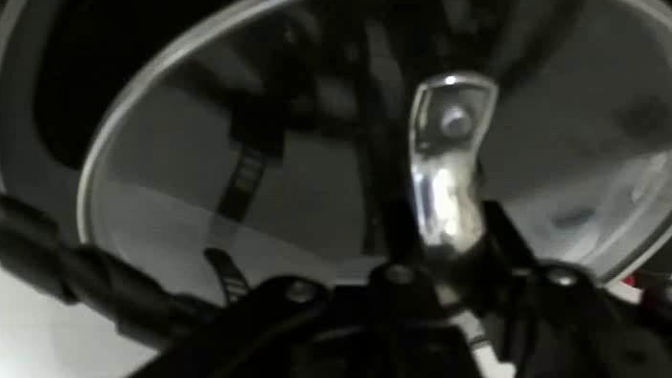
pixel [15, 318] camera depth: 35.7 cm
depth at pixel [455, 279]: 14.9 cm
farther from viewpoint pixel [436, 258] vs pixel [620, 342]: pixel [436, 258]
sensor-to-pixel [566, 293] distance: 12.3 cm
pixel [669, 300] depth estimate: 12.0 cm
